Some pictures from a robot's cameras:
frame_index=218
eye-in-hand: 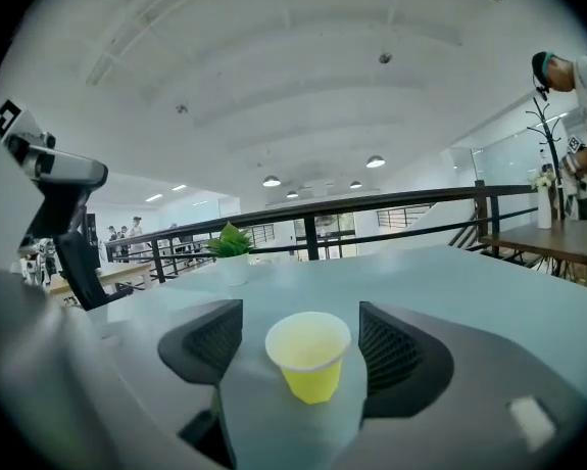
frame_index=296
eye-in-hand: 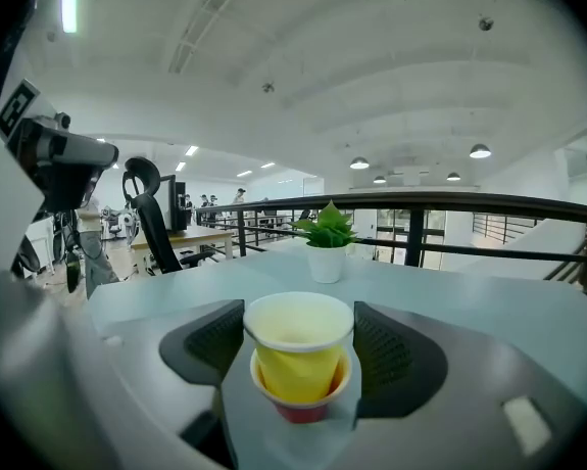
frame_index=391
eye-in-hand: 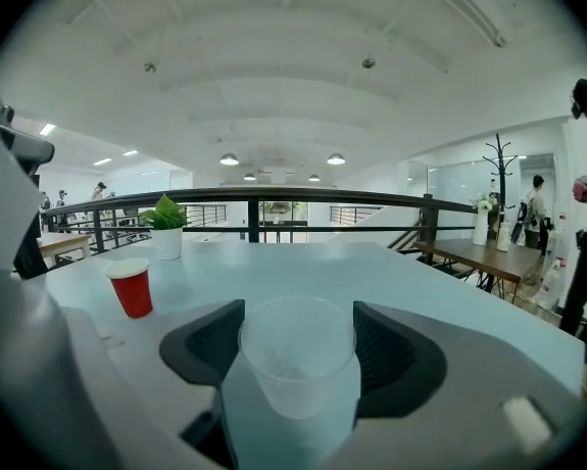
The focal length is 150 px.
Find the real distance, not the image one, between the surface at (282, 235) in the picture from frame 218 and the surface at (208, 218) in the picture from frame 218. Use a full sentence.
Measured in 3D, the distance from the surface at (282, 235) in the picture from frame 218 to the surface at (208, 218) in the picture from frame 218 is 4.09 metres.
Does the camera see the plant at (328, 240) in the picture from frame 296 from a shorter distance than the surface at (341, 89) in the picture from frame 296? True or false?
True.
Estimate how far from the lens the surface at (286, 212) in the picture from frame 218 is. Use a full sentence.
The surface at (286, 212) in the picture from frame 218 has a depth from the camera of 0.86 metres.
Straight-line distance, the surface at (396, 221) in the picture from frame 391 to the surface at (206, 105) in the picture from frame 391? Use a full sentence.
The estimated distance from the surface at (206, 105) in the picture from frame 391 to the surface at (396, 221) in the picture from frame 391 is 5.28 metres.
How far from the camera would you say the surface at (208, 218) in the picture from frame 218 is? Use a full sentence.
The distance from the camera to the surface at (208, 218) in the picture from frame 218 is 6.04 metres.
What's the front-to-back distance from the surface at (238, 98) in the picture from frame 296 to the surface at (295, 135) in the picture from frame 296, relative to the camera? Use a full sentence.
From the camera, the surface at (295, 135) in the picture from frame 296 is more distant than the surface at (238, 98) in the picture from frame 296 by 1.56 metres.
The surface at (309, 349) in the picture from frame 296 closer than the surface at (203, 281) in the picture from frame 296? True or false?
True.
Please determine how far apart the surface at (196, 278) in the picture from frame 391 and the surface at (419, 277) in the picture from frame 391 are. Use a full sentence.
From the surface at (196, 278) in the picture from frame 391 to the surface at (419, 277) in the picture from frame 391 it is 0.58 metres.
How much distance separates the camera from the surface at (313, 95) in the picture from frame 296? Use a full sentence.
The depth of the surface at (313, 95) in the picture from frame 296 is 2.78 metres.
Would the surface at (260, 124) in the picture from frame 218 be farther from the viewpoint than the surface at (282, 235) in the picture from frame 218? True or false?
False.
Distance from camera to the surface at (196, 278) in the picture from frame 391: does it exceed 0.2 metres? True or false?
True.
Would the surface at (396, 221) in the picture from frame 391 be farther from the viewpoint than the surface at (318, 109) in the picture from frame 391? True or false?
False.
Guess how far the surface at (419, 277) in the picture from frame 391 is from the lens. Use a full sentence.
Relative to the camera, the surface at (419, 277) in the picture from frame 391 sits at a depth of 0.34 metres.
